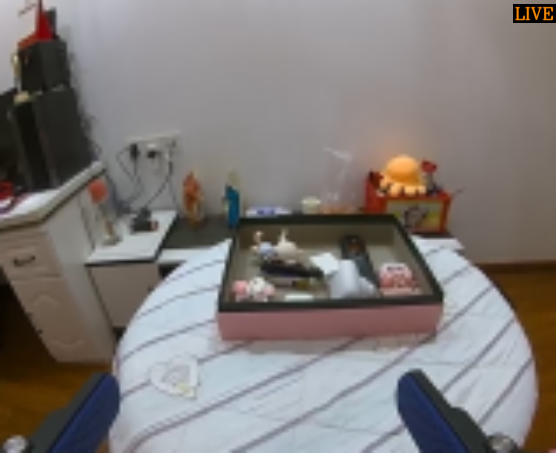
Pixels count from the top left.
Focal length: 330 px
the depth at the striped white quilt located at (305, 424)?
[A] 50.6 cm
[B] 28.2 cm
B
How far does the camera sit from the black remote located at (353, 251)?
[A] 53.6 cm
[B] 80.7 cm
A
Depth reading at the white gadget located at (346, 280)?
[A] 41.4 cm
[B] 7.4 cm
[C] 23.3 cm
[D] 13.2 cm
A
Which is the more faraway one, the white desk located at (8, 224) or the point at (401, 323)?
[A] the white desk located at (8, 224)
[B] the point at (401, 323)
A
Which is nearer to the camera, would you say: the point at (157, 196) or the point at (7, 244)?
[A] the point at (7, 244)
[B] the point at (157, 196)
A
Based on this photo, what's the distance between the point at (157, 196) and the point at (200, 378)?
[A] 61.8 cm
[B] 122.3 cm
B
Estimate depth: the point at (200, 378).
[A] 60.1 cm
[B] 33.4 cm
B
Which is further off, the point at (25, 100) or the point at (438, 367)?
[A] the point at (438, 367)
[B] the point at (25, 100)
B
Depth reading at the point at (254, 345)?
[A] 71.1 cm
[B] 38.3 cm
B
